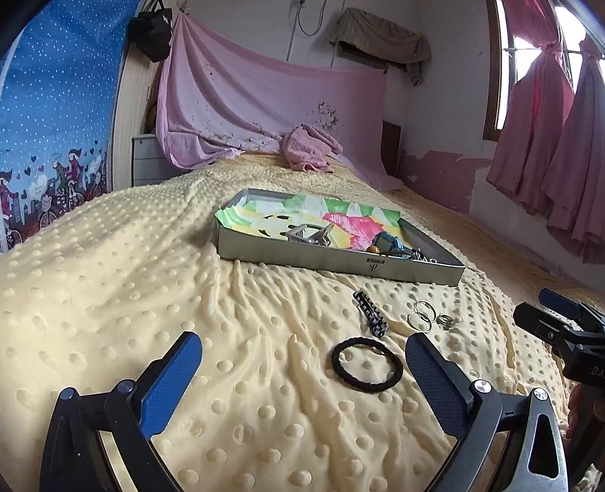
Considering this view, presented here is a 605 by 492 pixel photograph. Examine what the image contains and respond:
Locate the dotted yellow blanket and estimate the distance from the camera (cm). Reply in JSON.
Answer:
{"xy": [149, 306], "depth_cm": 15.3}

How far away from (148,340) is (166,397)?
0.270 feet

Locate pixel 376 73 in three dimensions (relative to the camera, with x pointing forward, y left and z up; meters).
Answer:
(1.569, -0.596, 1.427)

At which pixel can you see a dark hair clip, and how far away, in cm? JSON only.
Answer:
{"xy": [370, 315], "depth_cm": 21.8}

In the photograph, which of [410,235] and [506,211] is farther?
[506,211]

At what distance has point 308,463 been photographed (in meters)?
0.093

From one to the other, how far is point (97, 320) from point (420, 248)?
0.485 m

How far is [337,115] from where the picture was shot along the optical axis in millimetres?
1641

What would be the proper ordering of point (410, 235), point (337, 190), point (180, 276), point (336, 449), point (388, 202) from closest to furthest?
point (336, 449) < point (180, 276) < point (410, 235) < point (388, 202) < point (337, 190)

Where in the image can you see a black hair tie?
(366, 366)

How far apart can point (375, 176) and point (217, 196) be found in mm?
1356

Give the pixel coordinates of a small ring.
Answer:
[445, 321]

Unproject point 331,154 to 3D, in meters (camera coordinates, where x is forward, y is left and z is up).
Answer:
(1.368, -0.171, 0.542)

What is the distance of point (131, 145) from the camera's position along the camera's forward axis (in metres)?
1.107

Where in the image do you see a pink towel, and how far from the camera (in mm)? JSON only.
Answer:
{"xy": [310, 147], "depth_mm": 1291}

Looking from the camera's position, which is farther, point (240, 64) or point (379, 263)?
point (240, 64)

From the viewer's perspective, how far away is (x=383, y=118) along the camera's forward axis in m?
1.733

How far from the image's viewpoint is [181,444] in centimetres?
8.5

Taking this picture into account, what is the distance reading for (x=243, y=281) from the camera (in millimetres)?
224

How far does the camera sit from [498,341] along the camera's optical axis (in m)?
0.200

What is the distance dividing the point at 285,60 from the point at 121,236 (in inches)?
74.23

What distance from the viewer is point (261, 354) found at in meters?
0.156

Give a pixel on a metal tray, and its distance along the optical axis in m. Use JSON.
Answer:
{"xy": [340, 262], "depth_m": 0.275}
